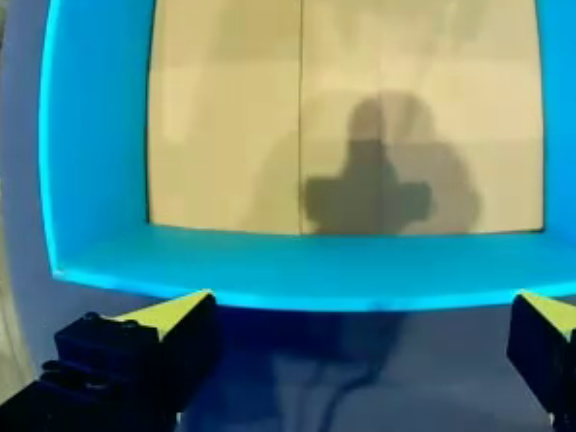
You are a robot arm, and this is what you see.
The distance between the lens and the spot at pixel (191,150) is 35.6 centimeters.
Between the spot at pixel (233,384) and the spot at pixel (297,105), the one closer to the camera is the spot at pixel (297,105).
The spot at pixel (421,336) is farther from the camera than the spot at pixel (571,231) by 9.4 centimeters.
